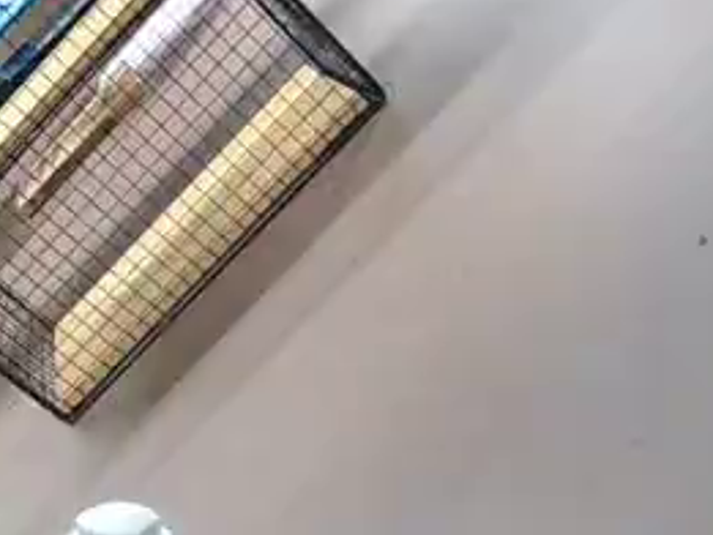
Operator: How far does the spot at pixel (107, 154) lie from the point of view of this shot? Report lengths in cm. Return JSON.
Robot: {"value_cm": 83.4}
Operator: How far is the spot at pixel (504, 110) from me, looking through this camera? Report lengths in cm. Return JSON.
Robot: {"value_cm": 54.5}
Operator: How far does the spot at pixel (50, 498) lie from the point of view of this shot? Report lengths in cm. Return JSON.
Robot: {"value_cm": 62.1}
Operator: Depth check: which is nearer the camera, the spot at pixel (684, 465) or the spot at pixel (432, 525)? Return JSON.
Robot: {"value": "spot at pixel (684, 465)"}
